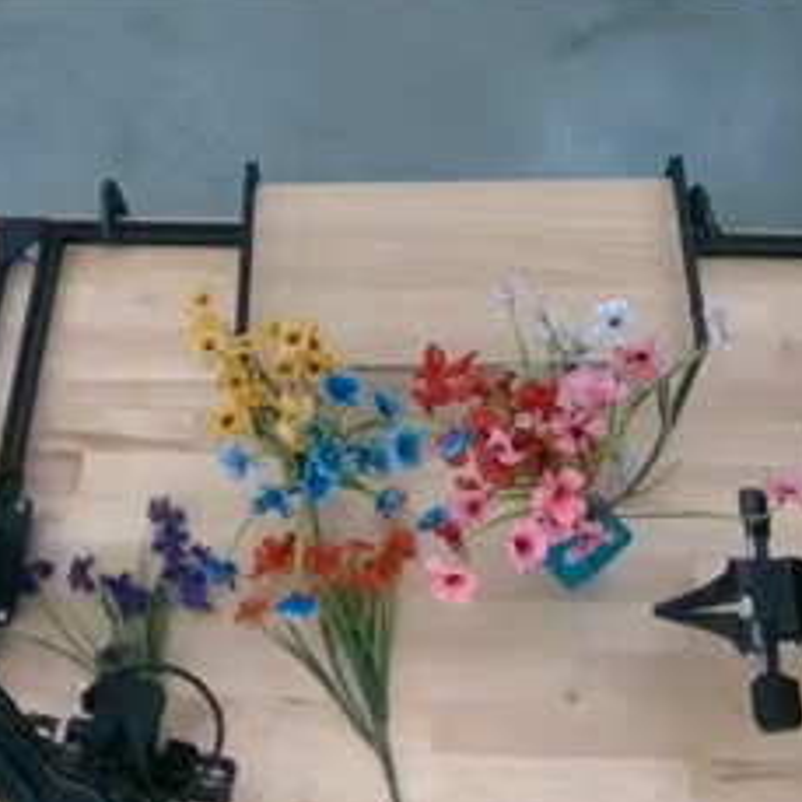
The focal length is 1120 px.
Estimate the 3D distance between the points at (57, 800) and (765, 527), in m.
0.550
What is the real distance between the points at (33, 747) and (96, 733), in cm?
17.3
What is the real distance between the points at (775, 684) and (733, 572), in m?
0.090
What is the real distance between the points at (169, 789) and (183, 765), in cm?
2.1
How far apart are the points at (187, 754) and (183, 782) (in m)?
0.026
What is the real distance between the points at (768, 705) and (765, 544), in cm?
13.0
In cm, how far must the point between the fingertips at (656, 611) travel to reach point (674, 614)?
1.7
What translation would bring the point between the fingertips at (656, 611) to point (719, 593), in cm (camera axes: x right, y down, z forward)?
4.4, -1.9, -2.8
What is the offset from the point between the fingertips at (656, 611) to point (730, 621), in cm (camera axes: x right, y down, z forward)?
4.9, 0.1, -4.3
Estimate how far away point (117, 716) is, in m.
0.871
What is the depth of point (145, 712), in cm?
87.4
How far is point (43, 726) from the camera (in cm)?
89.6
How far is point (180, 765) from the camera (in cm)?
90.6
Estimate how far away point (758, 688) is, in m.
0.841
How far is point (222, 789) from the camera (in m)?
0.894
